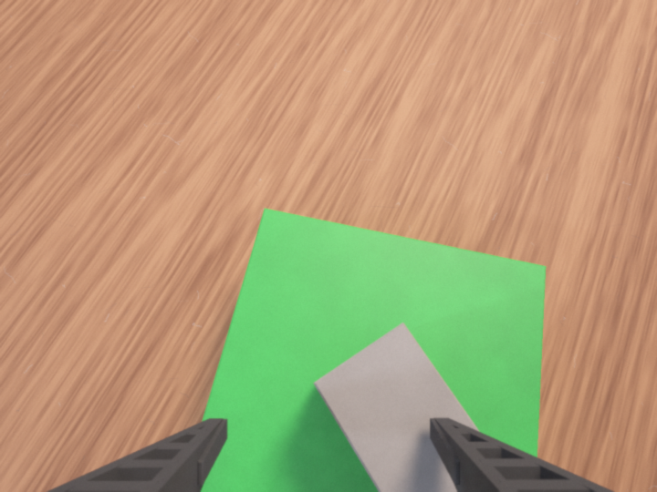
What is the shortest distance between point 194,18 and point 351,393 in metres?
0.295

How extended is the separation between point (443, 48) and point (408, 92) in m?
0.048

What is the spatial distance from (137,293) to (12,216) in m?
0.096

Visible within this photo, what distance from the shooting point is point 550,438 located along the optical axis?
0.215 m

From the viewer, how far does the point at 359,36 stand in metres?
0.300

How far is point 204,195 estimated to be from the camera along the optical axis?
0.257 metres

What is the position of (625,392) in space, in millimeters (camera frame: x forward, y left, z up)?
(223, -161, -79)

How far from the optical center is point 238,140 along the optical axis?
0.887ft

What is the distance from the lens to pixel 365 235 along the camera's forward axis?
19.2cm

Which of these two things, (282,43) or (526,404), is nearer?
(526,404)

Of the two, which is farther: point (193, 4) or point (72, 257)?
point (193, 4)

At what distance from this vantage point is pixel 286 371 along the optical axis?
0.564ft

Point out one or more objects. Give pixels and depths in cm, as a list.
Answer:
- box (341, 310): 18.1 cm
- block (393, 412): 13.0 cm

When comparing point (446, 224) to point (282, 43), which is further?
point (282, 43)

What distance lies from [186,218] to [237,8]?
171 mm

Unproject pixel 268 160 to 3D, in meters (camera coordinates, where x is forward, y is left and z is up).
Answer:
(0.266, 0.039, 0.055)

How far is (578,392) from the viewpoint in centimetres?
22.2

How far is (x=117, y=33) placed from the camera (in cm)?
29.8
